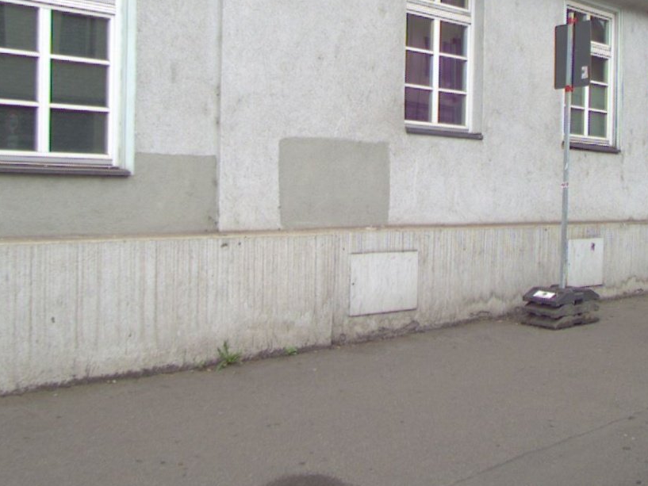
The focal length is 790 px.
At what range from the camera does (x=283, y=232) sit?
625 centimetres

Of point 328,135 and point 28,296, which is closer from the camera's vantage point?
point 28,296

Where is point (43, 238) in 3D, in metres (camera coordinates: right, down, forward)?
(-1.83, -0.03, 5.18)

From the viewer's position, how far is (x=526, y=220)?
8366mm

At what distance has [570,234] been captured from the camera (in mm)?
8757

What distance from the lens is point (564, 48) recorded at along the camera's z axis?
7.84 meters

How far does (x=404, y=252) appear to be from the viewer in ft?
23.5

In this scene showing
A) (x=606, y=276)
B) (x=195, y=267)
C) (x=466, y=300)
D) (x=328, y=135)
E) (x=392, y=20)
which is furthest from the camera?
(x=606, y=276)

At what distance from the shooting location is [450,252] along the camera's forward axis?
7519 millimetres

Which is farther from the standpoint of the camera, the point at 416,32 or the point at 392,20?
the point at 416,32

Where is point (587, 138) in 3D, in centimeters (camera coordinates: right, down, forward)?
(312, -119, 920)

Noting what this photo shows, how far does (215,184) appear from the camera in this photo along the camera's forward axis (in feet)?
19.8

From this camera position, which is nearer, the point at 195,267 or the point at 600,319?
the point at 195,267

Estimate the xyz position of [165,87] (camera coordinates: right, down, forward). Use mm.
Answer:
(-1164, -1099, 5757)

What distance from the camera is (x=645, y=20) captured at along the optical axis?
9785mm

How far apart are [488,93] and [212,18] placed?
10.5 ft

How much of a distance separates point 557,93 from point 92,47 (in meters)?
5.29

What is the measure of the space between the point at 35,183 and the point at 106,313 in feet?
3.14

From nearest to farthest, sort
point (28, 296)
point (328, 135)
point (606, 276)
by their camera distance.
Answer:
point (28, 296) → point (328, 135) → point (606, 276)

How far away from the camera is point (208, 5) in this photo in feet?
19.5

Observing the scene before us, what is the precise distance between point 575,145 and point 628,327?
228 cm

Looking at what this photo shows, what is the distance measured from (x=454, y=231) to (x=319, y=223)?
5.23ft

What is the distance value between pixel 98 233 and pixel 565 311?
4.47 metres
